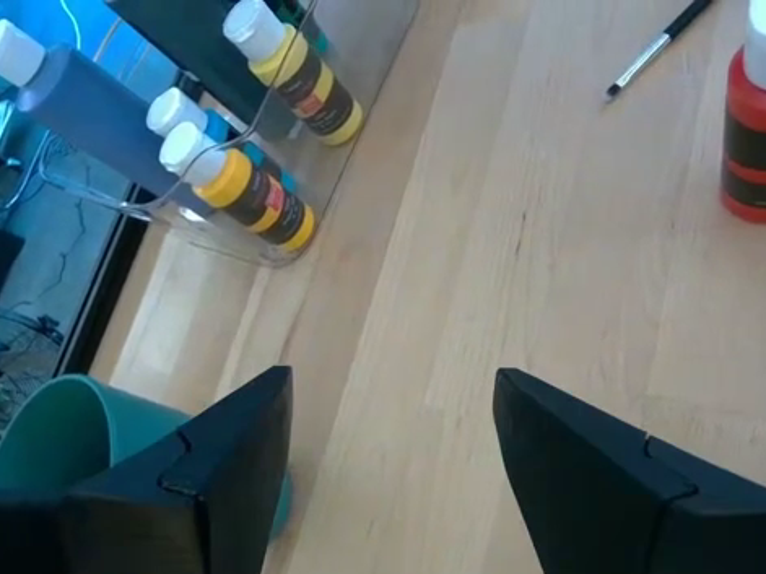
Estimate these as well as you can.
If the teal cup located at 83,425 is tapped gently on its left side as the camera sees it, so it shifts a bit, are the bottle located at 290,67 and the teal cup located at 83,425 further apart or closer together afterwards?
closer together
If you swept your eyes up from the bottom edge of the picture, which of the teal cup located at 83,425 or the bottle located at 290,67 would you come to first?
the teal cup
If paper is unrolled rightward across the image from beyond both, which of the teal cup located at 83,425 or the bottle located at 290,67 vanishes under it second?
the bottle
